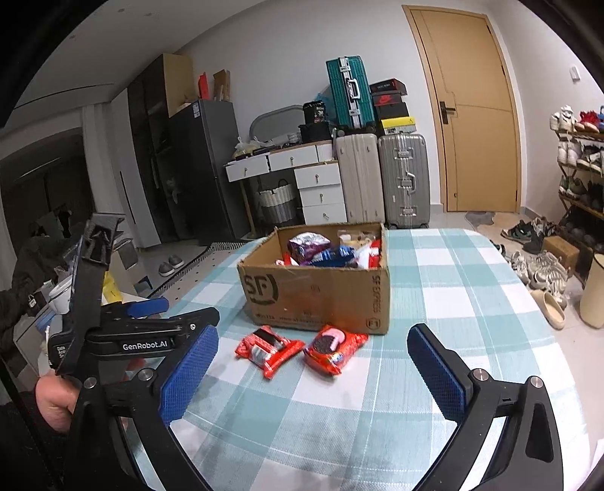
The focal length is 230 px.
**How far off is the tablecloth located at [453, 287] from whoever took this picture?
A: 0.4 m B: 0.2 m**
A

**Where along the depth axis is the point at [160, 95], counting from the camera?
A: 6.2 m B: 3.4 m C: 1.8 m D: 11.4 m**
C

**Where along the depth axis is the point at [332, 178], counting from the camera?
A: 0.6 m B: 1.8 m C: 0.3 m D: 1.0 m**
B

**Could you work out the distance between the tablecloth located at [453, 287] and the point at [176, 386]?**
0.4 m.

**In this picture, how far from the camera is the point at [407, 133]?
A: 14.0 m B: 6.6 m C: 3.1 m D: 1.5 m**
D

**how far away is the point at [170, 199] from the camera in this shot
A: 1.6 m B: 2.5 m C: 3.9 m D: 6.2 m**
B

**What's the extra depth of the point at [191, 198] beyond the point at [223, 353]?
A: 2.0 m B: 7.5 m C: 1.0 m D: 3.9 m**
A

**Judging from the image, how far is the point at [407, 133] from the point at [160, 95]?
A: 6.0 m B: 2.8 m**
B

